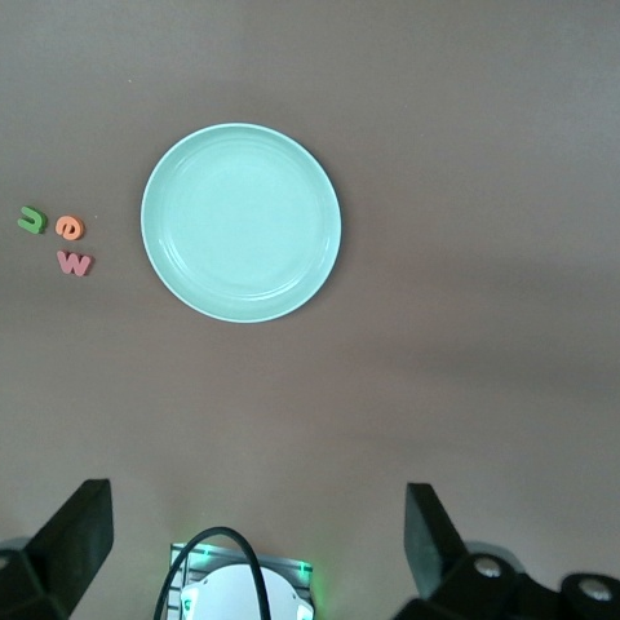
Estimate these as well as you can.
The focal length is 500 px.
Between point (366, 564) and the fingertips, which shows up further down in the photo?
point (366, 564)
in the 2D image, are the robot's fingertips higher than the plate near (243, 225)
no
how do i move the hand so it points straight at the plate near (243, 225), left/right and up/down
left by 4.0cm; up by 10.7cm
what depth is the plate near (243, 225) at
51.5cm
